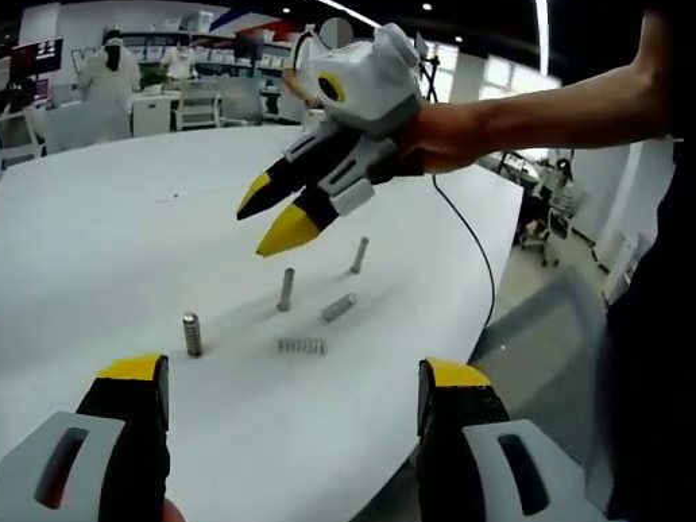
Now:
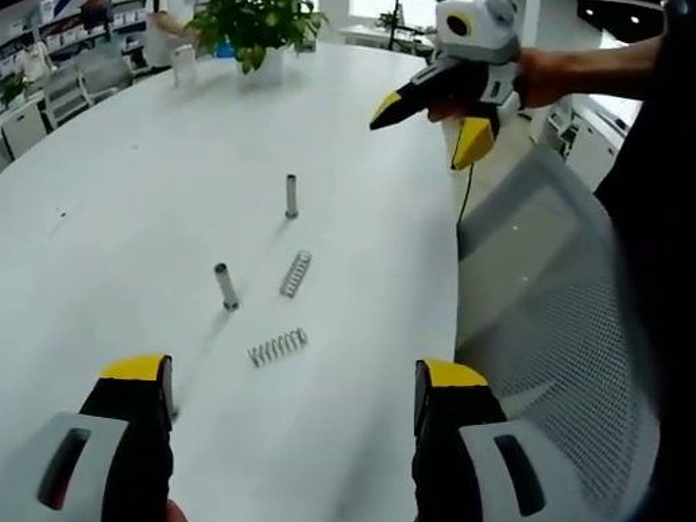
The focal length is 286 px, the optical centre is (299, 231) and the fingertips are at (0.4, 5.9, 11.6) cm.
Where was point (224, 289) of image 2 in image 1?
[284, 292]
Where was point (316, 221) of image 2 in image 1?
[373, 281]
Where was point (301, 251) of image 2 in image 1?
[350, 294]
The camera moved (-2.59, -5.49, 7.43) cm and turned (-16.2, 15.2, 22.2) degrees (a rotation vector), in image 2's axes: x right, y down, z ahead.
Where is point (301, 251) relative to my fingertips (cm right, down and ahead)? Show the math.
In image 1: (350, 294)
Lens distortion: small
Without the rotation = (350, 294) rotated by (16.2, -15.2, -22.2) degrees = (279, 205)
Shift in y = 205 - 251 = -46 px
Pixels from centre = 205 - 231 = -26 px
Depth = (focal length * move down - pixels from centre * move ahead) / shift = (286 * (-5.49) - (-26) * 7.43) / (-46) = (-1570.14 - (-193.18)) / (-46) = -1376.96 / (-46) = 29.9 cm
Right of the camera = (x - centre x) * depth / focal length = (301 - 299) * 29.9 / 286 = 0.2 cm
Down from the camera = (y - centre y) * depth / focal length = (251 - 231) * 29.9 / 286 = 2.1 cm
Offset = (right, down, depth) - fingertips = (0.2, 2.1, 29.9) - (0.4, 5.9, 11.6) = (-0.2, -3.8, 18.3) cm
Would closing now pinch that exact spot? no
